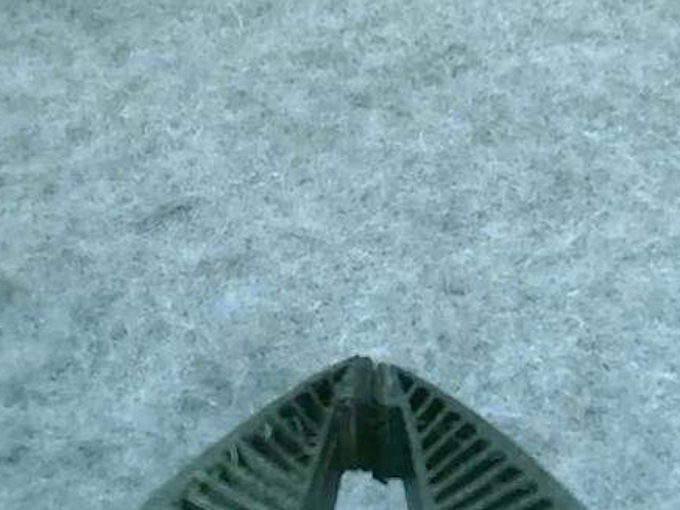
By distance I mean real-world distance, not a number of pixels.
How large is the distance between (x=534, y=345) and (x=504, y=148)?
50 mm

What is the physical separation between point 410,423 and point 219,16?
0.138m

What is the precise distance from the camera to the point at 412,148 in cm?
17.5

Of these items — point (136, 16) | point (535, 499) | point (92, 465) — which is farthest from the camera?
point (136, 16)

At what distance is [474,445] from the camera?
3.95 inches

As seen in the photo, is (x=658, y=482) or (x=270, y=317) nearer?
(x=658, y=482)

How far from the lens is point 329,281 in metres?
0.166

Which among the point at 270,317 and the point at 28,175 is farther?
the point at 28,175

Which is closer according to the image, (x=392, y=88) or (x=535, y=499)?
(x=535, y=499)

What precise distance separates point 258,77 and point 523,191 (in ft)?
0.253

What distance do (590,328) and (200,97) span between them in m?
0.116

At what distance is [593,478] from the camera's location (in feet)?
0.459

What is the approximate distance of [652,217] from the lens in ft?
0.514

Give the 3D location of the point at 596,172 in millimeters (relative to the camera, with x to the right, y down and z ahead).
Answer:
(61, -20, 163)

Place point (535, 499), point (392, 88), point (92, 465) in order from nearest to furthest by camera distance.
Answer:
point (535, 499) → point (92, 465) → point (392, 88)

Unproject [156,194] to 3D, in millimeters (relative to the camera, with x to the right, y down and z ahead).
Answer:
(-46, -15, 183)

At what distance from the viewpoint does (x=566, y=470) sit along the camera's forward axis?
0.142m

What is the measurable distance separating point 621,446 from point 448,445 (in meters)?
0.059

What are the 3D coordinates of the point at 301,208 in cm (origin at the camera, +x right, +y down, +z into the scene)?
(-0.9, -1.1, 17.4)

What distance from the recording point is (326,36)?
19.1cm

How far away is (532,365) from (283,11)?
0.384ft

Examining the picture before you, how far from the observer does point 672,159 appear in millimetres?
160

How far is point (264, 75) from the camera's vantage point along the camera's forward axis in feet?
0.623
